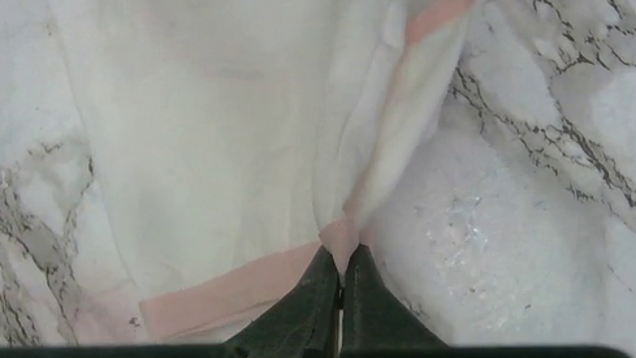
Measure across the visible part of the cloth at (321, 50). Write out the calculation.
Physical size ≈ 16.1 cm
Edges: (82, 115), (469, 11)
Size in pixels = √((469 - 82)² + (115 - 11)²) = 401 px
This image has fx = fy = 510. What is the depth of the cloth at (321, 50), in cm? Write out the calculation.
Depth = focal length × physical size / size in pixels = 510 × 16.1 / 401 = 20.5 cm
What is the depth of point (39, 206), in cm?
20.9
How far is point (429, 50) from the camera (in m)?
0.196
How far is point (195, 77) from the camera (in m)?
0.201
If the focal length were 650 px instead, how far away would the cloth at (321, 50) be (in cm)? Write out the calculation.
Depth = focal length × physical size / size in pixels = 650 × 16.1 / 401 = 26.1 cm
